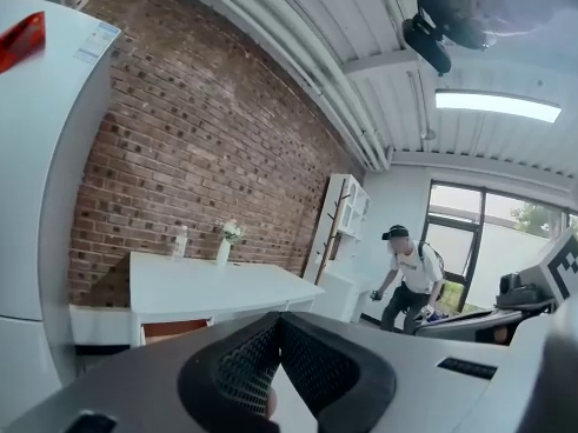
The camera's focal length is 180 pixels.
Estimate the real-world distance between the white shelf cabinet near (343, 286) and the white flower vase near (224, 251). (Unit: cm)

123.4 cm

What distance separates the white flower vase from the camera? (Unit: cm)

About 114.7 cm from the camera.

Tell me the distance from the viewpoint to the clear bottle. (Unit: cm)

I'd say 96.4 cm.

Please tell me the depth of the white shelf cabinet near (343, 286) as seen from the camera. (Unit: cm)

Roughly 167.5 cm from the viewpoint.

